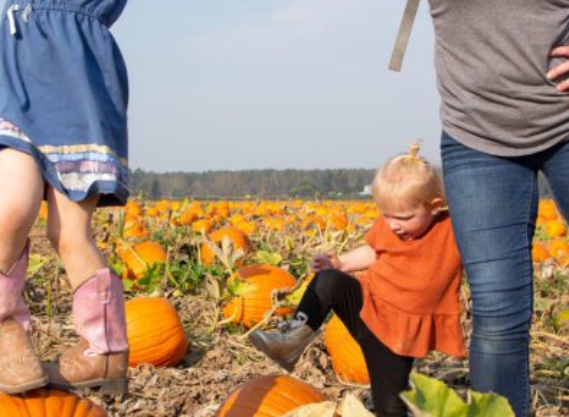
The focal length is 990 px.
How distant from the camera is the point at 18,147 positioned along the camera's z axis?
2.73 meters

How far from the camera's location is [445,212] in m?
3.37

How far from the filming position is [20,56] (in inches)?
112

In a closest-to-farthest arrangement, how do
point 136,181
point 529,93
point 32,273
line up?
point 529,93 < point 32,273 < point 136,181

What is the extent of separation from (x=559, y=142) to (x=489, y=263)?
40 centimetres

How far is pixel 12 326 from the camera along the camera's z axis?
267cm

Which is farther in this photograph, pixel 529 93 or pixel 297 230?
pixel 297 230

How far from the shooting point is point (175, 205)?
340 inches

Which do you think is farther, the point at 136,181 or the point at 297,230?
the point at 136,181

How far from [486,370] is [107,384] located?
1073 millimetres

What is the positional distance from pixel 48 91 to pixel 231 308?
2496 mm

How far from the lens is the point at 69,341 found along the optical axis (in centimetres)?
482

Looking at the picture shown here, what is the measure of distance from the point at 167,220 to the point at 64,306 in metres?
1.43

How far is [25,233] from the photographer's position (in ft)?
9.05

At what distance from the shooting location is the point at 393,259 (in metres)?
3.36

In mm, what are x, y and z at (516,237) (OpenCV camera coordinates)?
(661, 82, 2809)

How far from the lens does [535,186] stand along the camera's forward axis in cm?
286

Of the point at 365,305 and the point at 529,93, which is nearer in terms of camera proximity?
the point at 529,93

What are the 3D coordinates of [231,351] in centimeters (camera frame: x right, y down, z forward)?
(-25, 68, 480)

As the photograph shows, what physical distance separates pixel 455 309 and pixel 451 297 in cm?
4

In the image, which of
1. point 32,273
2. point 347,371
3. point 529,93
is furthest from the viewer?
point 32,273

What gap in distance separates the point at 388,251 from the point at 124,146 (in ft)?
3.31

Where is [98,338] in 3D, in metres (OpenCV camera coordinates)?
(-0.52, 0.36, 2.83)
